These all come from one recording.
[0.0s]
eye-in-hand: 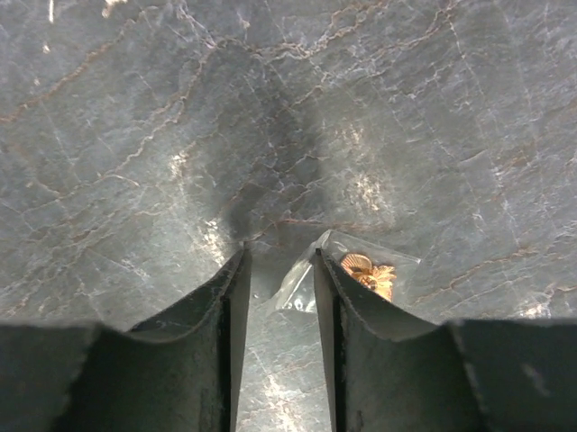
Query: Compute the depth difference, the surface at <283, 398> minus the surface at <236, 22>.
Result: about 5.1 cm
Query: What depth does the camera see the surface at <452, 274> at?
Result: about 15.5 cm
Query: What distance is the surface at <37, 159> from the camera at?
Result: about 14.0 cm
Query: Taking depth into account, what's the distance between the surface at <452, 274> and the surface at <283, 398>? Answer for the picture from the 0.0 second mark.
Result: about 10.2 cm
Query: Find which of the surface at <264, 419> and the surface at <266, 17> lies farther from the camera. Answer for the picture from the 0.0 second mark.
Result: the surface at <264, 419>
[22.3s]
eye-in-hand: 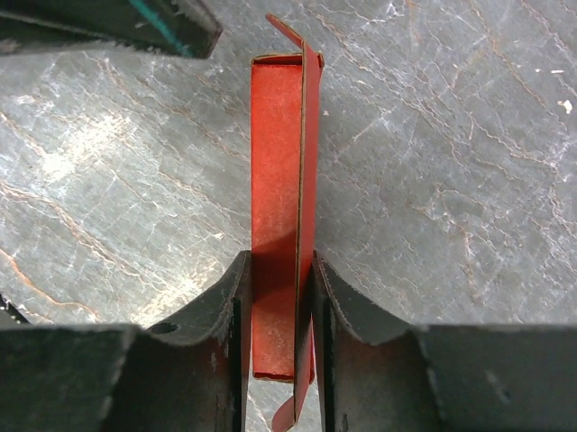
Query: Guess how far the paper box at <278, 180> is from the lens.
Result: about 13.0 cm
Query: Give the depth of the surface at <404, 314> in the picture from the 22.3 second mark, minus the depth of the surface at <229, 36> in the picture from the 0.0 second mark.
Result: 11.0 cm
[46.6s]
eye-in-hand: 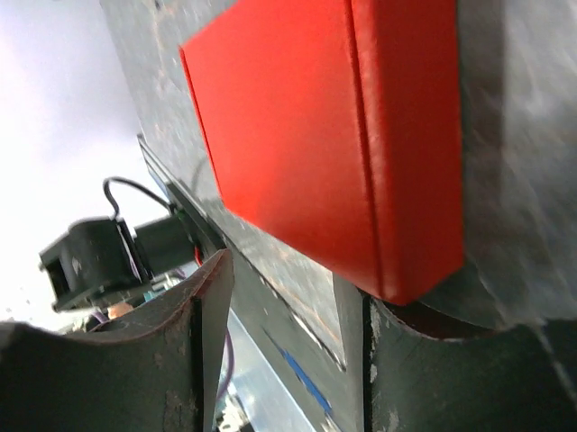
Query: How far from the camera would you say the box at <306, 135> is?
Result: about 9.3 cm
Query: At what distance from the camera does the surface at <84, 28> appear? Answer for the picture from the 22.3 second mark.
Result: about 8.1 cm
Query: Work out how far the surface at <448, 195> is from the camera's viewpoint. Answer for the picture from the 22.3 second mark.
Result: about 22.3 cm
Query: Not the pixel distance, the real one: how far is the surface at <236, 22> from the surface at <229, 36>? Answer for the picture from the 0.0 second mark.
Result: about 0.5 cm
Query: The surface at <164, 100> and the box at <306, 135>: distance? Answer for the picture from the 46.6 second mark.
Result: about 29.5 cm
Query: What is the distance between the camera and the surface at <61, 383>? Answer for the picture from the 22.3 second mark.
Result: about 3.1 cm
